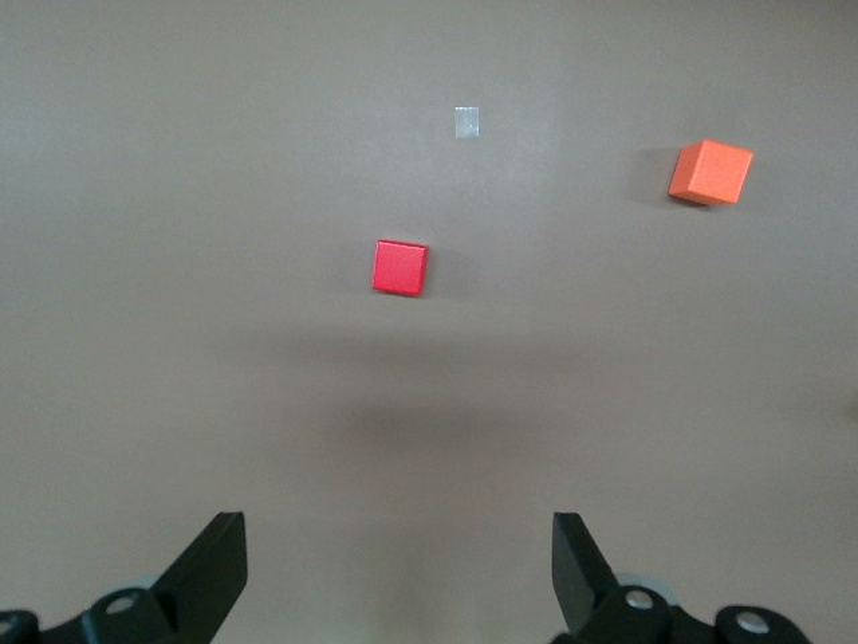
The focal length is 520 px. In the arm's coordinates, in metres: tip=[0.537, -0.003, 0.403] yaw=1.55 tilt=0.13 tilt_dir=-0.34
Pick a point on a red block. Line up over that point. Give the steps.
Red block: at (400, 260)
Where the gripper would land: (438, 305)
Gap right in the picture ≈ -0.036 m
Gap up in the picture ≈ 0.052 m
Picture right, in the arm's axes = (cos(yaw), sin(yaw)) = (cos(1.55), sin(1.55)) = (0.021, 1.000)
Picture up, in the arm's axes = (-sin(yaw), cos(yaw)) = (-1.000, 0.021)
Move = gap right × picture right + gap up × picture up = -0.036 × (0.021, 1.000) + 0.052 × (-1.000, 0.021) = (-0.053, -0.035) m
Goal = tip + move = (0.537, -0.003) + (-0.053, -0.035) = (0.484, -0.038) m
Distance to move = √((-0.053)² + (-0.035)²) = 0.064 m
Lined up before moving (within 0.02 m)? 0.064 ≥ 0.02, so no
